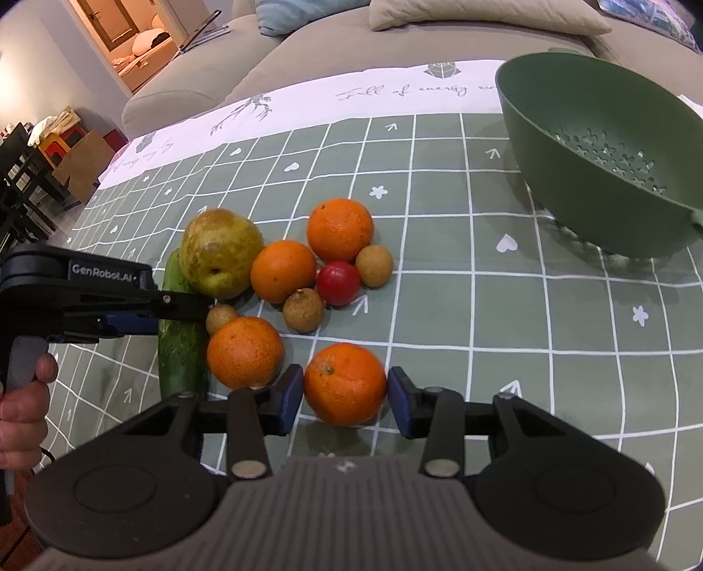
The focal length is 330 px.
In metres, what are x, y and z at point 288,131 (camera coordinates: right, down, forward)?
(-0.070, -0.194, 0.349)

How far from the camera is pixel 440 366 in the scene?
6.90 inches

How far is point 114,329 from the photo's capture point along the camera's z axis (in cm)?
19.7

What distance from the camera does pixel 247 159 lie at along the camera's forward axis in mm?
341

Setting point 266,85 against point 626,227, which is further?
point 266,85

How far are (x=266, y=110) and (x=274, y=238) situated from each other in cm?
26.6

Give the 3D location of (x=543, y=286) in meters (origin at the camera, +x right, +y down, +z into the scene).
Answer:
(0.121, -0.006, 0.177)

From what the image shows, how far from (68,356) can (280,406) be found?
365 millimetres

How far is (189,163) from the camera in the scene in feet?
1.287

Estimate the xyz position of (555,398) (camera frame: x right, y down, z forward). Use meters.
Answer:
(0.112, 0.055, 0.146)

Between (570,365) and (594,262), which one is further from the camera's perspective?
(594,262)

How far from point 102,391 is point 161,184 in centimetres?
29.1

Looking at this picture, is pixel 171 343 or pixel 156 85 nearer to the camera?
pixel 171 343

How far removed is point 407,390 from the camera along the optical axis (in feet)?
0.355

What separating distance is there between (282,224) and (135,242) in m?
0.213

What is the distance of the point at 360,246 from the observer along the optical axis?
20.7cm

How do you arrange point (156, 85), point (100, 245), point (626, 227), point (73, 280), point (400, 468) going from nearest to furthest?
point (400, 468) → point (73, 280) → point (626, 227) → point (100, 245) → point (156, 85)

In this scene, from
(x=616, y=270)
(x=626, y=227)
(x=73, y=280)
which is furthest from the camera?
(x=616, y=270)

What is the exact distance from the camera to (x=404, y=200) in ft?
0.793

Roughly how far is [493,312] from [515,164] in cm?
13.8

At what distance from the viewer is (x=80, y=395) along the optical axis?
0.243 metres

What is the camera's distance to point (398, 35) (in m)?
0.428

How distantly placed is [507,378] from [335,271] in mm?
117
